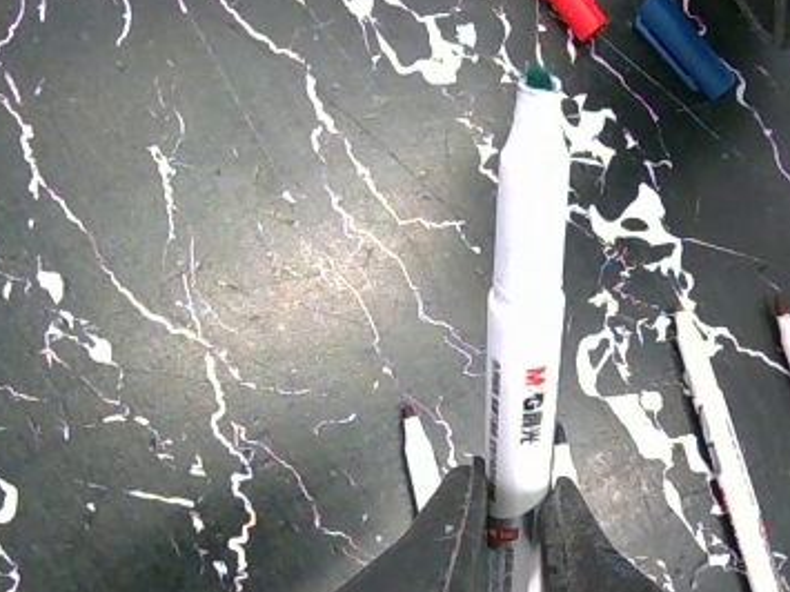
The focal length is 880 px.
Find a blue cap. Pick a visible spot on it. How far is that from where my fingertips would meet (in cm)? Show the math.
Where the fingertips would meet: pixel (514, 495), depth: about 14.9 cm
Blue cap: pixel (686, 43), depth: about 29.1 cm
Forward = object depth - fingertip depth = 29.1 - 14.9 = 14.2 cm
Right of the fingertips: about 5.6 cm
Down from the fingertips: about -13.3 cm
Total distance = sqrt(forward^2 + right^2 + down^2) = sqrt(14.2^2 + 5.6^2 + (-13.3)^2) = 20.2 cm
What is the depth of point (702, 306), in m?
0.300
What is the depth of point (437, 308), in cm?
27.1
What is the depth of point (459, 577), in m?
0.101
